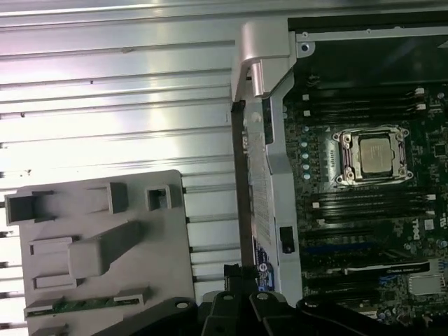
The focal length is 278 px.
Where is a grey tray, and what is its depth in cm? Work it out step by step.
Location: (168, 231)
Edges: (22, 265), (189, 245)
Apparent span = sqrt((189 - 22)**2 + (265 - 245)**2) = 168 px
Actual span ~ 21.8 cm
Depth = focal length * actual span / apparent span = 278 * 21.8 / 168 = 36.1 cm
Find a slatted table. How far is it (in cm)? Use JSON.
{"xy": [105, 105], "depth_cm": 37.5}
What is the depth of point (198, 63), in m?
0.379
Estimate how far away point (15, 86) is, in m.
0.374
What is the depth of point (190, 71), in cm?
37.8
